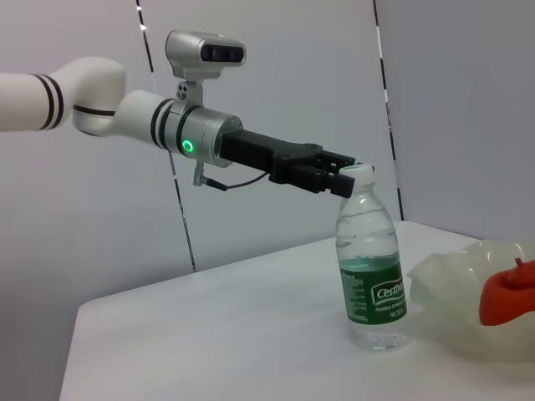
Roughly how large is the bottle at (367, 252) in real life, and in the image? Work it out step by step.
Real span ≈ 18.1 cm
Endpoints: (355, 166), (381, 348)
Span in pixels = √((381 − 355)² + (348 − 166)²) = 184 px
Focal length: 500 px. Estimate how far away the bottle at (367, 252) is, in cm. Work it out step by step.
Depth = focal length × real span ÷ span in pixels = 500 × 18.1 ÷ 184 = 49.2 cm
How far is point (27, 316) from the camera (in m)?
0.848
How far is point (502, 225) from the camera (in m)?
0.736
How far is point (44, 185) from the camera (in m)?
0.834
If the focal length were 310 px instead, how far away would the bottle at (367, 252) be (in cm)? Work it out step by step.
Depth = focal length × real span ÷ span in pixels = 310 × 18.1 ÷ 184 = 30.5 cm
